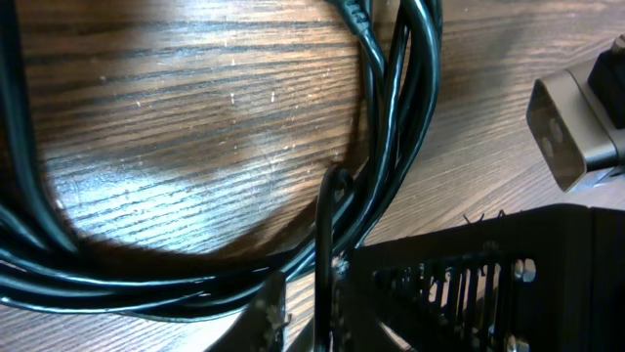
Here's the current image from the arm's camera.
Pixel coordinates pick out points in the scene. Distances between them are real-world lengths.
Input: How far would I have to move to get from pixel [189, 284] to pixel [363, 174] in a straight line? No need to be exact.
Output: 0.08 metres or so.
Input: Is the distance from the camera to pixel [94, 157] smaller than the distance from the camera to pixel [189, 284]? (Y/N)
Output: Y
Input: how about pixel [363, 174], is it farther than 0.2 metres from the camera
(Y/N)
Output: N
